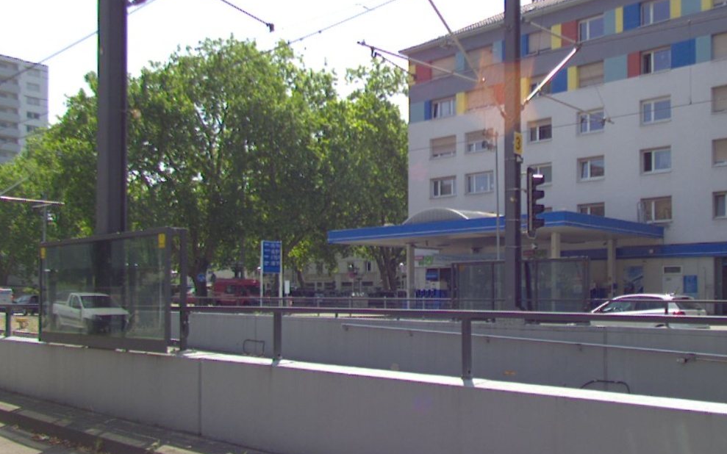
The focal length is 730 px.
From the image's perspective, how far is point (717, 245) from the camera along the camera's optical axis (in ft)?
126

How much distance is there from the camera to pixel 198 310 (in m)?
6.94

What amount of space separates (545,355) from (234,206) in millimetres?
47372

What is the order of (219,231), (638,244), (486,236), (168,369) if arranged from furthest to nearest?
1. (219,231)
2. (638,244)
3. (486,236)
4. (168,369)

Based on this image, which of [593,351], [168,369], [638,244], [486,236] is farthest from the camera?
[638,244]

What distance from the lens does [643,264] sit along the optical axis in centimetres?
4137

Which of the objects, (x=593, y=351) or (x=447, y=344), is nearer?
(x=593, y=351)

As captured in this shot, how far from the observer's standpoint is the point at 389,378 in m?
15.3

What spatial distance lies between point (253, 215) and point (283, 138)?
817cm

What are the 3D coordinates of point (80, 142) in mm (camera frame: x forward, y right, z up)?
(58409, -21547, 6252)

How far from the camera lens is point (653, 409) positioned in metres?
11.6

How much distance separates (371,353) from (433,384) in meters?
2.14

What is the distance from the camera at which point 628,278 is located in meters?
41.9

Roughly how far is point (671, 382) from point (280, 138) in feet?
168

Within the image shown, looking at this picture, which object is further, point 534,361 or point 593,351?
point 534,361

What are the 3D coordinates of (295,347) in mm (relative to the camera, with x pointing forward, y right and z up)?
(18081, -1652, -2882)

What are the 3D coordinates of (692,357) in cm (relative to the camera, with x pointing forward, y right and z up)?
(1121, 522, -200)

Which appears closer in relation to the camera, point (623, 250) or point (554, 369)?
point (554, 369)

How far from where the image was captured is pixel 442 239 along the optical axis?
4233 centimetres

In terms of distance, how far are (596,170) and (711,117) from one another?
296 inches

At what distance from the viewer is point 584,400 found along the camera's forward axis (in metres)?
12.3

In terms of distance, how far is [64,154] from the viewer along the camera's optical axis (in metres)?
53.4

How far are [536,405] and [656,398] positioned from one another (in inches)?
77.7
